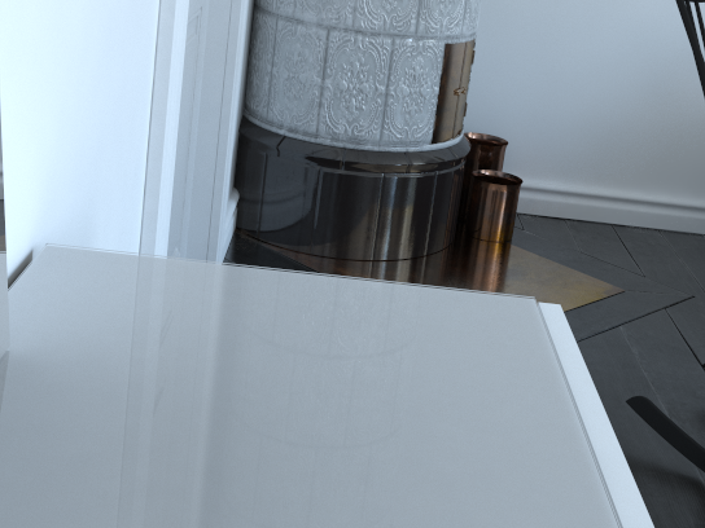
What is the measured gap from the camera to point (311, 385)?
33.1ft

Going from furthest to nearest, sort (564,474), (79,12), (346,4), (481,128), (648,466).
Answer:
(564,474) > (481,128) > (346,4) > (648,466) > (79,12)

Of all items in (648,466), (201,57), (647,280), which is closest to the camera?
(648,466)

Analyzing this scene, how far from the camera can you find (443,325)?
33.0ft

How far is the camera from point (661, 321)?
3.24 meters

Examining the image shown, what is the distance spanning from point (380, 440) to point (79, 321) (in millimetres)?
2774

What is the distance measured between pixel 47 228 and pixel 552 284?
7.71ft

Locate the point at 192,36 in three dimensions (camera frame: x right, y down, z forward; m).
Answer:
(-0.37, -0.52, 2.60)

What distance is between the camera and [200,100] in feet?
9.45

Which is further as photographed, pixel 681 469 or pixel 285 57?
pixel 285 57

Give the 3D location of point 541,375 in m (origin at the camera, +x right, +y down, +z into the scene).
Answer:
(1.60, 0.94, 9.78)

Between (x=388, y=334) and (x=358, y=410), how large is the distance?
698 mm

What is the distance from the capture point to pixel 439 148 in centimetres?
344

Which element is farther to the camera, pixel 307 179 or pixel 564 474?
pixel 564 474

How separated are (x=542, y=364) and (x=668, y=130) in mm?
5979

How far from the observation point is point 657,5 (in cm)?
383

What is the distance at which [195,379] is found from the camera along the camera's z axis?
1009 cm

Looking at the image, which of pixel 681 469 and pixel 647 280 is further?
pixel 647 280

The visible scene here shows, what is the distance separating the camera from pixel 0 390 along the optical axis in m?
9.83

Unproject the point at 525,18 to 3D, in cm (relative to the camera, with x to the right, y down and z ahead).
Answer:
(60, -85, 385)

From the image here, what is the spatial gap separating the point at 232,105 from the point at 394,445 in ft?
23.9

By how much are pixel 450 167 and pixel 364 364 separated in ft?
22.0

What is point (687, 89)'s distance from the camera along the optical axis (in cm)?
393
